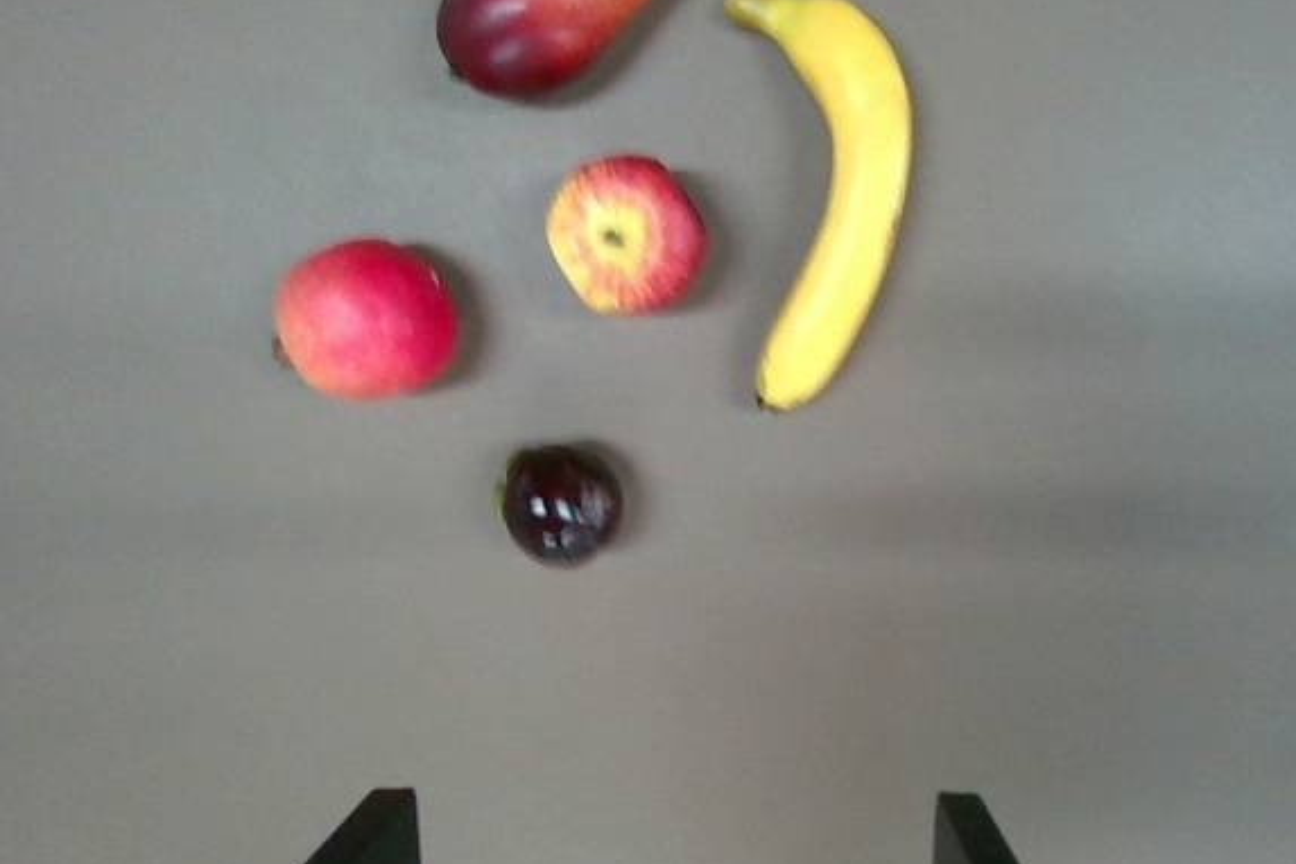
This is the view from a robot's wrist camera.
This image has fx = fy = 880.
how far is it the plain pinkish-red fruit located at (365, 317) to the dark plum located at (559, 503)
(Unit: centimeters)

about 11.9 centimeters

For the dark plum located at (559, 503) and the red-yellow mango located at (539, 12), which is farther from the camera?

the dark plum

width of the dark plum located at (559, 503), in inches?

about 2.3 inches

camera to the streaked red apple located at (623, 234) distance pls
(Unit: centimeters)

about 37.5 centimeters

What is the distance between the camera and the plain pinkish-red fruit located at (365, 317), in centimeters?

about 38.6 centimeters

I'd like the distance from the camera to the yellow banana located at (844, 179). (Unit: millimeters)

about 387 millimeters

